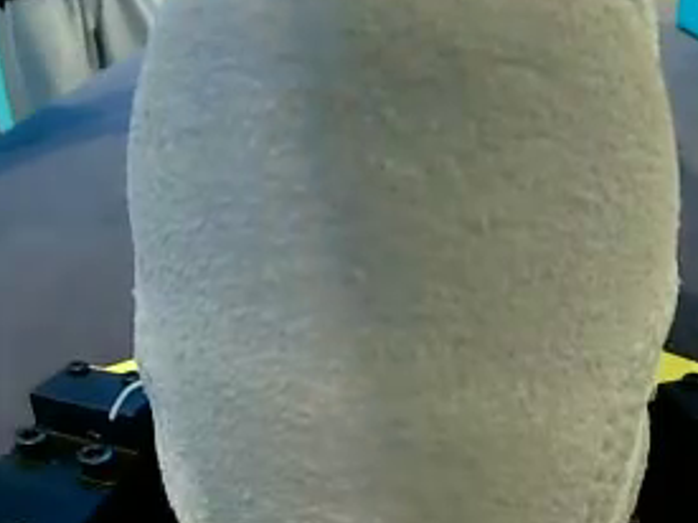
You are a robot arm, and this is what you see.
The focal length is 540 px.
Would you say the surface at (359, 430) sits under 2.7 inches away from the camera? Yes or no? yes
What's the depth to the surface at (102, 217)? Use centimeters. 24.4
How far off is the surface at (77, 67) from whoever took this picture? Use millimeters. 1033
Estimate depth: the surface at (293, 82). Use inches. 2.0
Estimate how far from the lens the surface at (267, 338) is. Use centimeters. 5.5
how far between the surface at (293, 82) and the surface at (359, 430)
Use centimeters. 3.5
